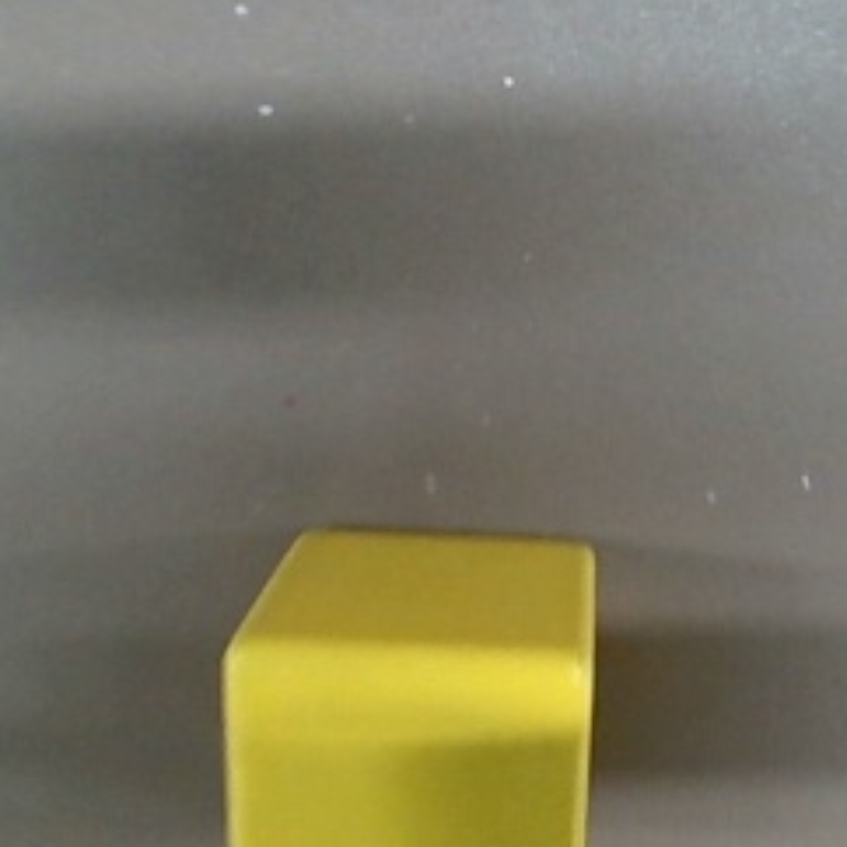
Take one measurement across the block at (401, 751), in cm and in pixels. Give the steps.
Actual size ≈ 5.0 cm
Edges: (225, 745), (585, 759)
Size in pixels = sqrt((585 - 225)^2 + (759 - 745)^2) = 360 px
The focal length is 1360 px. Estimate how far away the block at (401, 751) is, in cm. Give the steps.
Distance = focal length * actual size / size in pixels = 1360 * 5.0 / 360 = 18.9 cm
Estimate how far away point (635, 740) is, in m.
0.241
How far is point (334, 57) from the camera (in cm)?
21.4
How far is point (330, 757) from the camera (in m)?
0.186
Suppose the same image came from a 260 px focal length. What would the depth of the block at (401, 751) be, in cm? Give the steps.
Distance = focal length * actual size / size in pixels = 260 * 5.0 / 360 = 3.6 cm
